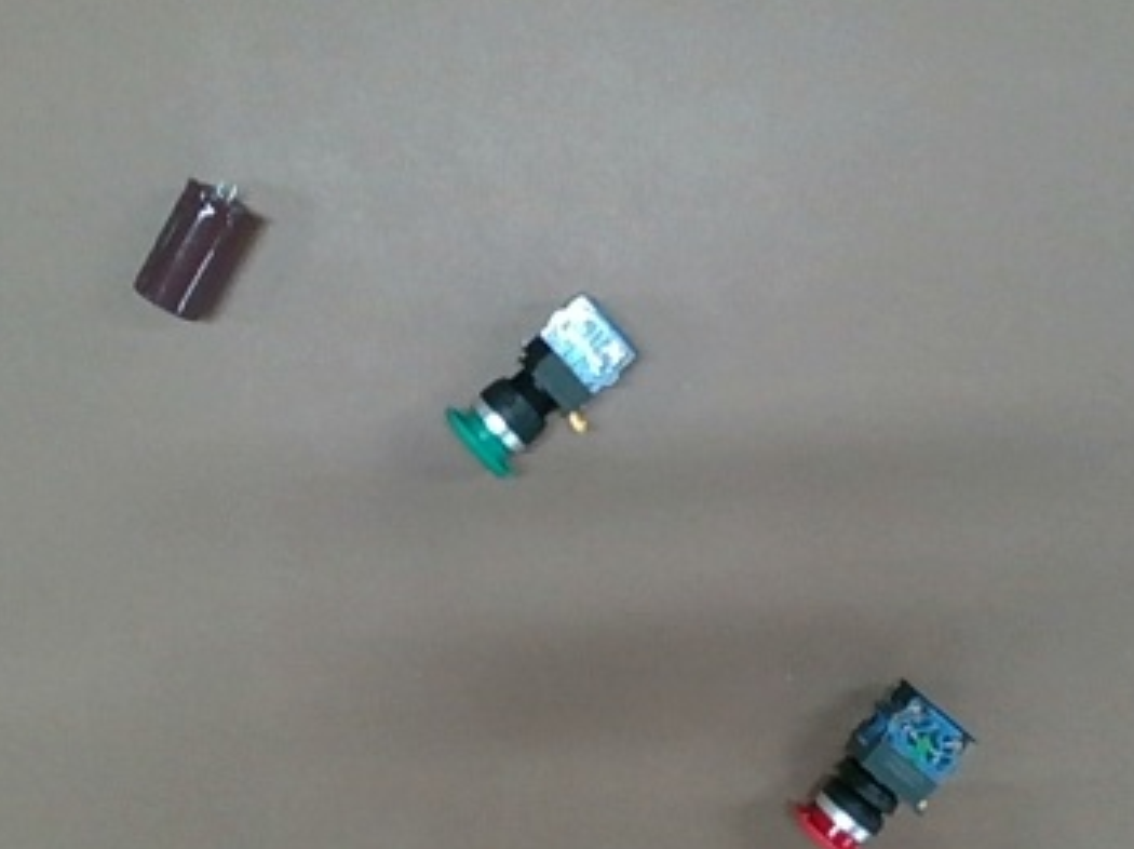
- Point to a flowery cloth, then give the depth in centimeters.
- No flowery cloth visible
- Check whether the camera can see a dark cylinder.
- Yes
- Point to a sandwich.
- Not in view
- Point to the red-capped button, then give the depth in centimeters.
- (876, 779), 53.5 cm
- Locate a green-capped button and estimate the distance from the camera (centimeters).
- (542, 393), 51.2 cm
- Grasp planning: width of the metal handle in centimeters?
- Not found
